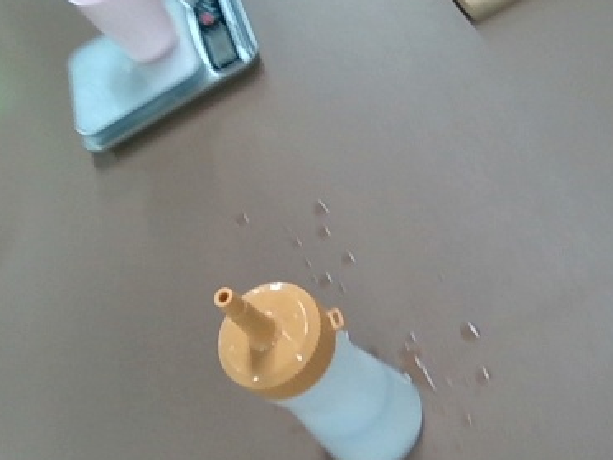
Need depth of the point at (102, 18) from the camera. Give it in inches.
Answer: 24 in.
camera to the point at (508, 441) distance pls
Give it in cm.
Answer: 37 cm.
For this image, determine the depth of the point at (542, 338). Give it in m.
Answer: 0.40 m.
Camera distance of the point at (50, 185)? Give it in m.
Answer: 0.70 m.
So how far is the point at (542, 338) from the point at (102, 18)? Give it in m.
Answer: 0.48 m.
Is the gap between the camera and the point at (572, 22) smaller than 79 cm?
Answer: Yes.
